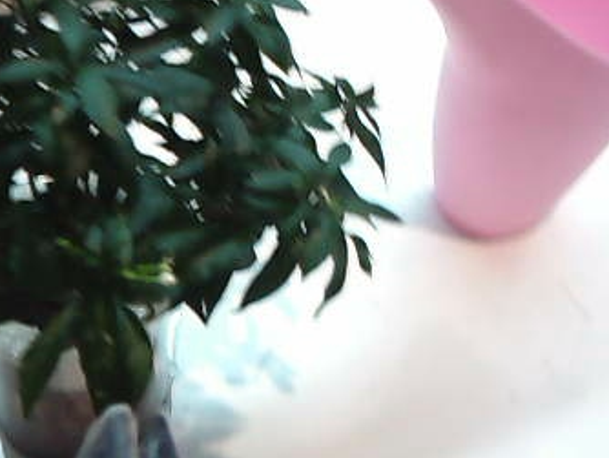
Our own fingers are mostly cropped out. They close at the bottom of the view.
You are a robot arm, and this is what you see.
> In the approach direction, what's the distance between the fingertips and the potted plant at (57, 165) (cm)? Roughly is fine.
13 cm
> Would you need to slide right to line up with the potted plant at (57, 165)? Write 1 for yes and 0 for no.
0
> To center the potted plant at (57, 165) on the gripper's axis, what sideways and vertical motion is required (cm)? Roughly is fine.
left by 4 cm / down by 4 cm
